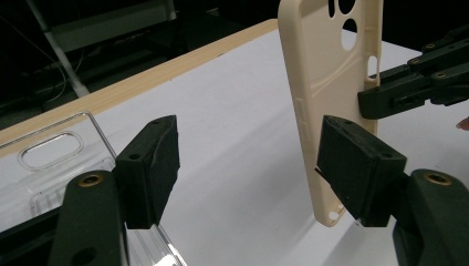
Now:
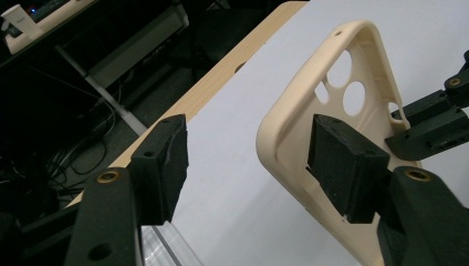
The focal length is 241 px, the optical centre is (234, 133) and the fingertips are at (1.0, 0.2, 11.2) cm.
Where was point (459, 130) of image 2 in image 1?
[416, 89]
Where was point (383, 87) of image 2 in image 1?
[370, 38]
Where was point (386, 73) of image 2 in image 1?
[378, 23]
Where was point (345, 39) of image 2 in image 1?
out of view
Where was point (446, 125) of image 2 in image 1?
[408, 84]
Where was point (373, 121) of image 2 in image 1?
[354, 68]
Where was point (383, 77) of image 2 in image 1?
[374, 26]
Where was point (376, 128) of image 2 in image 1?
[354, 77]
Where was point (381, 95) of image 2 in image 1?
[365, 48]
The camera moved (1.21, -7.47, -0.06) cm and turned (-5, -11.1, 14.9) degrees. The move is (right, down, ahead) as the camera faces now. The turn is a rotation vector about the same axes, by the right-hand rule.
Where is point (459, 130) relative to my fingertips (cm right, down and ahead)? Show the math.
Same point in image 1: (416, 89)
Lens distortion: small
With the camera's turn undone = (416, 89) rotated by (5, 11.1, -14.9) degrees = (484, -7)
Disparity in y = -7 - 130 = -137 px
Pixels from centre = -7 - 133 = -140 px
Depth = (focal length * move down - pixels from centre * move ahead) / disparity = (241 * (-7.47) - (-140) * (-0.06)) / (-137) = (-1800.27 - 8.4) / (-137) = -1808.67 / (-137) = 13.2 cm
Right of the camera ~ 12.5 cm
Down from the camera ~ -0.2 cm
Offset = (right, down, depth) - fingertips = (12.5, -0.2, 13.2) - (1.0, 0.2, 11.2) = (11.5, -0.4, 2.0) cm
Would closing now pinch that exact spot? no
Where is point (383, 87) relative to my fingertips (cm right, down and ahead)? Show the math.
Same point in image 1: (370, 38)
Lens distortion: small
With the camera's turn undone = (370, 38) rotated by (5, 11.1, -14.9) degrees = (409, -48)
Disparity in y = -48 - 87 = -135 px
Pixels from centre = -48 - 133 = -181 px
Depth = (focal length * move down - pixels from centre * move ahead) / disparity = (241 * (-7.47) - (-181) * (-0.06)) / (-135) = (-1800.27 - 10.86) / (-135) = -1811.13 / (-135) = 13.4 cm
Right of the camera = (x - centre x) * depth / focal length = (383 - 234) * 13.4 / 241 = 8.3 cm
Down from the camera = (y - centre y) * depth / focal length = (87 - 133) * 13.4 / 241 = -2.6 cm
Offset = (right, down, depth) - fingertips = (8.3, -2.6, 13.4) - (1.0, 0.2, 11.2) = (7.3, -2.8, 2.2) cm
Would closing now pinch that exact spot? no
